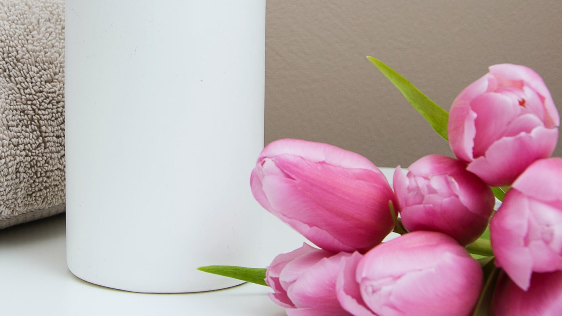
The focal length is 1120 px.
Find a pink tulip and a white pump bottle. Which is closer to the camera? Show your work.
Pink tulip: at (411, 285), depth ≈ 32.0 cm
White pump bottle: at (164, 58), depth ≈ 39.2 cm
Compare the depths: 32.0 < 39.2
Closer: pink tulip
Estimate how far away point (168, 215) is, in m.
0.393
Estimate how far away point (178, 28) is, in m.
0.391
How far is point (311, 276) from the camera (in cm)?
34.6
